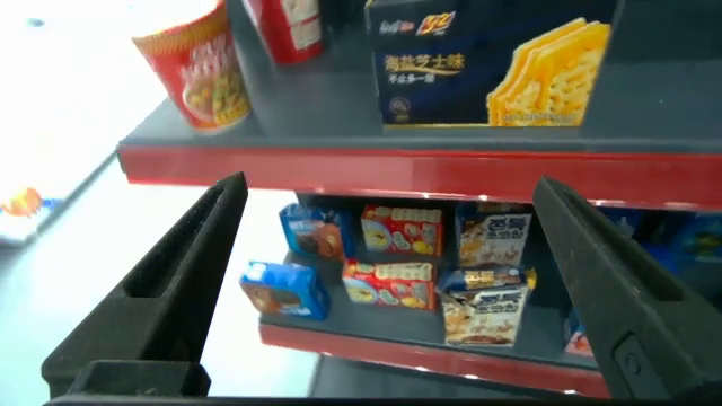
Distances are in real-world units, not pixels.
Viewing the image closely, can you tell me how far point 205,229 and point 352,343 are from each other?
0.587m

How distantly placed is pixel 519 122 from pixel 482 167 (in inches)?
1.90

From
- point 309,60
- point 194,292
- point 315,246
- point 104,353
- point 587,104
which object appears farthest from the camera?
point 315,246

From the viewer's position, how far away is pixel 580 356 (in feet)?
1.805

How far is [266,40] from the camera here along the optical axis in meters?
0.444

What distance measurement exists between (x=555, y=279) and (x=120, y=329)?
2.242 ft

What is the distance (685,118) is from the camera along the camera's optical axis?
10.76 inches

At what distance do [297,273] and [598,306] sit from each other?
1.811ft

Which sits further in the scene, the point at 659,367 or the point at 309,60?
the point at 309,60

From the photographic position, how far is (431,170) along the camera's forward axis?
311mm

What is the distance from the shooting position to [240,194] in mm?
121

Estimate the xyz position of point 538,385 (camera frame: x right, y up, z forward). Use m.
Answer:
(0.281, -0.280, 0.584)

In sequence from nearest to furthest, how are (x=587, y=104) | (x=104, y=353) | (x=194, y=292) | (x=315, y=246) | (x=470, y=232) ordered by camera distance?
(x=104, y=353), (x=194, y=292), (x=587, y=104), (x=470, y=232), (x=315, y=246)

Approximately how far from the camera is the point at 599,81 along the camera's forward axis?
32.1 centimetres

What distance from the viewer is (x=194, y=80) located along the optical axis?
12.90 inches

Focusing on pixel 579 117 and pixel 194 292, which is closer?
pixel 194 292

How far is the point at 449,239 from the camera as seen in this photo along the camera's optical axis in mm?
698

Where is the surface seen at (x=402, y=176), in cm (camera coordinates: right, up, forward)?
(3.5, 2.8, 32.2)

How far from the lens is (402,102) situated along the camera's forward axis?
31.1 centimetres

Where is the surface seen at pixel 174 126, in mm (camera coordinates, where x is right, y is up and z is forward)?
(-199, 87, 392)

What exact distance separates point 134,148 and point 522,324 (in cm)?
60.1

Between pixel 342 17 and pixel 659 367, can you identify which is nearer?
pixel 659 367

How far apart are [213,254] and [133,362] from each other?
37 mm
